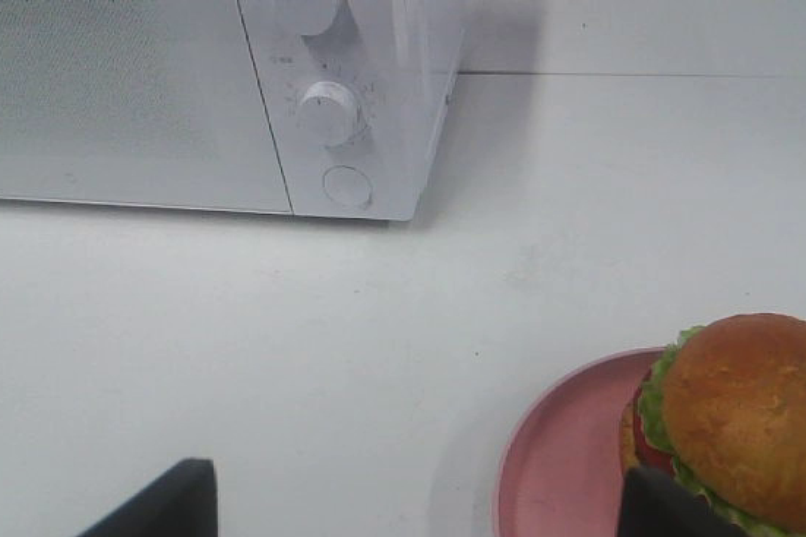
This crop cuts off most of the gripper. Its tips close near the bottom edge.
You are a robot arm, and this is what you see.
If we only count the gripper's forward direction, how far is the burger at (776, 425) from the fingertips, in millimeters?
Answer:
160 millimeters
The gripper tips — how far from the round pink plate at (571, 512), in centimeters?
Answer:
27.7 centimeters
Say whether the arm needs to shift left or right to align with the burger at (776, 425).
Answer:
right
